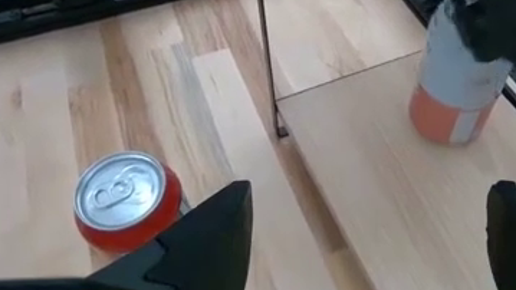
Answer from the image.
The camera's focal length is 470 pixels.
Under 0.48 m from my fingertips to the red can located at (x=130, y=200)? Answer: Yes
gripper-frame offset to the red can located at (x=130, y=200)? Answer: Left: 0.131 m, then down: 0.086 m, then forward: 0.150 m
